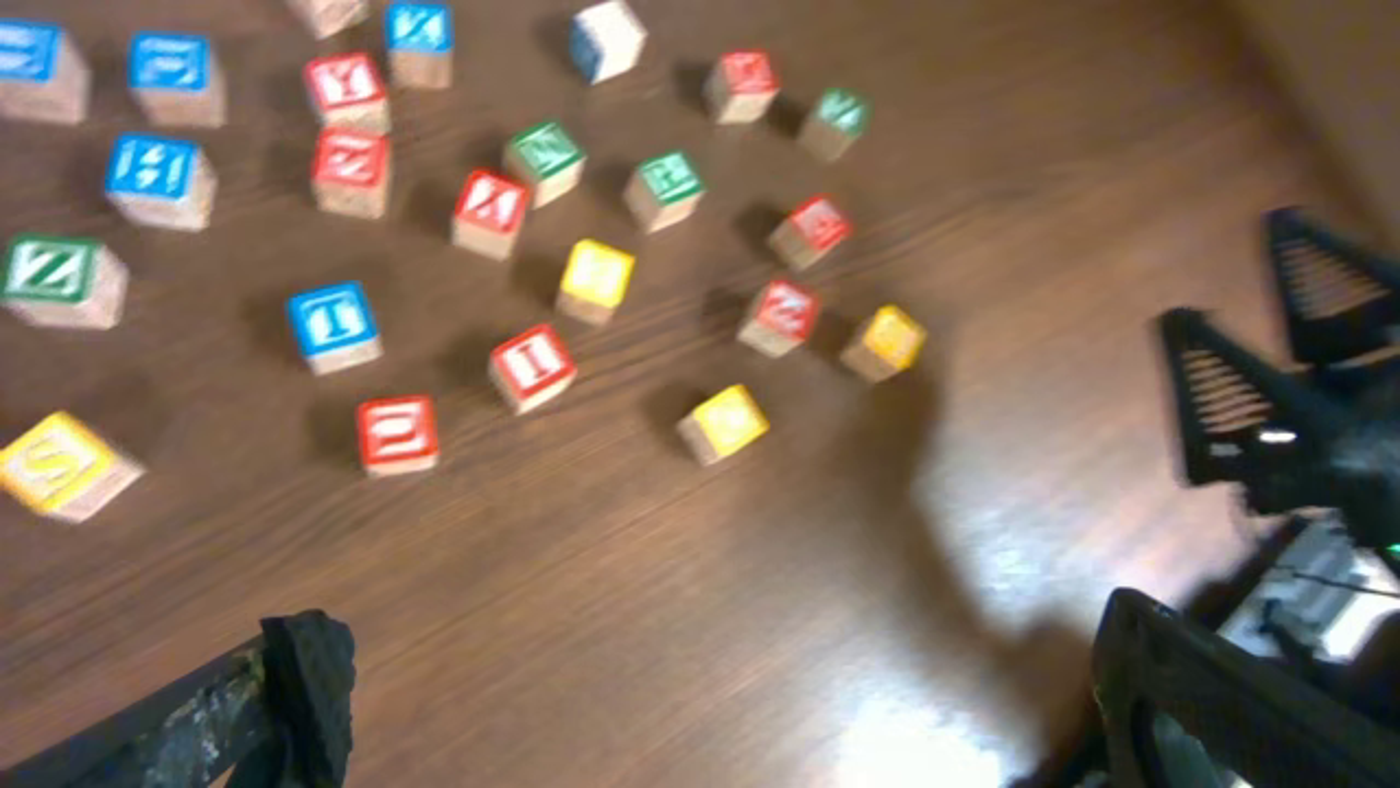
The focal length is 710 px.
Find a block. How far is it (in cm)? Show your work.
Position in the image: (162, 182)
Edges: (154, 226), (169, 138)
Size in the image = sqrt((169 - 154)**2 + (226 - 138)**2) = 89 px
True size ~ 4.3 cm
Depth = focal length * true size / size in the image = 710 * 4.3 / 89 = 34.3 cm
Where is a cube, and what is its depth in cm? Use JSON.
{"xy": [333, 320], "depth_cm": 33.2}
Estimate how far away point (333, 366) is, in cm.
34.8
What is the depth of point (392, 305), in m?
0.37
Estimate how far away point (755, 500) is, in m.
0.41
